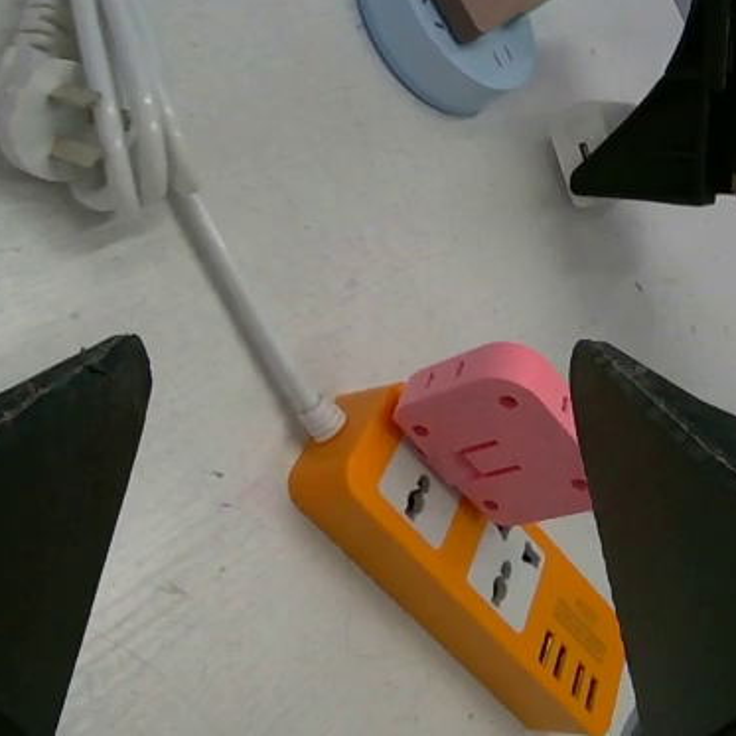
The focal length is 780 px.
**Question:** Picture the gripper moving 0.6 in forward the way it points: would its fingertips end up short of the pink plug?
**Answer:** Yes

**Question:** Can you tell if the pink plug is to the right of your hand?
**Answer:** Yes

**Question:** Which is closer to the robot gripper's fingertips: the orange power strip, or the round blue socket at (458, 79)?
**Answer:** The orange power strip

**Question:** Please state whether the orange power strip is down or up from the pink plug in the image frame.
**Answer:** Down

